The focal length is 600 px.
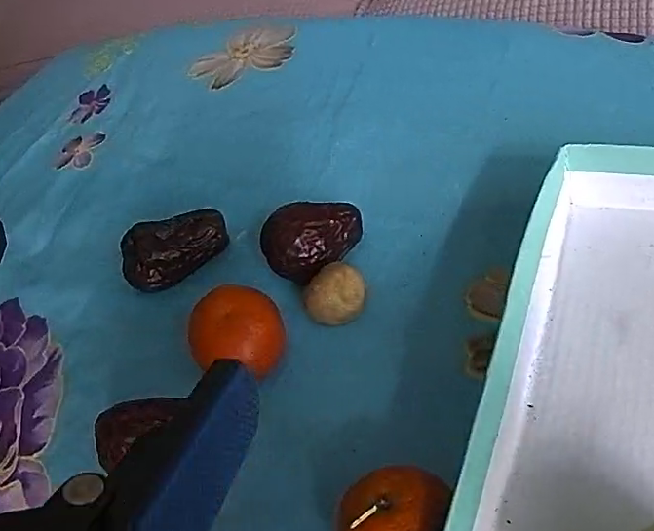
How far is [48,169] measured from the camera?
1.291 ft

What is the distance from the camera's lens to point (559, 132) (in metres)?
0.26

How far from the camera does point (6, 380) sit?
27.0 centimetres

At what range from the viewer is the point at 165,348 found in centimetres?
25.5

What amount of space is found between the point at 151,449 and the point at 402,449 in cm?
11.7

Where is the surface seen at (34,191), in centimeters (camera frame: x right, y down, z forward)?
(-20.7, -4.5, 38.0)

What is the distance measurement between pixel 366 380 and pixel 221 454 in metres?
0.12

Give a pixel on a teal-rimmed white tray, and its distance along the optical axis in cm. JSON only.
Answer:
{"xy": [522, 275], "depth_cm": 18.5}

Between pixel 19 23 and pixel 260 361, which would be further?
pixel 19 23

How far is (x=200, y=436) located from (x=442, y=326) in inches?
5.46

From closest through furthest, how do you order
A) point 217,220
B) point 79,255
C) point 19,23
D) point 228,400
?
point 228,400 < point 217,220 < point 79,255 < point 19,23

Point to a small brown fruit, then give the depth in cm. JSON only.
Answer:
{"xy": [334, 294], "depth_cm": 22.8}

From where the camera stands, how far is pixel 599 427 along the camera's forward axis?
0.17 meters

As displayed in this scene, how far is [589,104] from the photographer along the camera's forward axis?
26.8 cm

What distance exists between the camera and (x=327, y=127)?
321 mm

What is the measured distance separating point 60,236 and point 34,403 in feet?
0.39

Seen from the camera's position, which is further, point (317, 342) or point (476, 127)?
point (476, 127)

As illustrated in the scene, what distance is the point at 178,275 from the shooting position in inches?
10.86

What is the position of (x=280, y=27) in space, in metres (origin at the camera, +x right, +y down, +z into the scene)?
(-0.040, -0.173, 0.419)
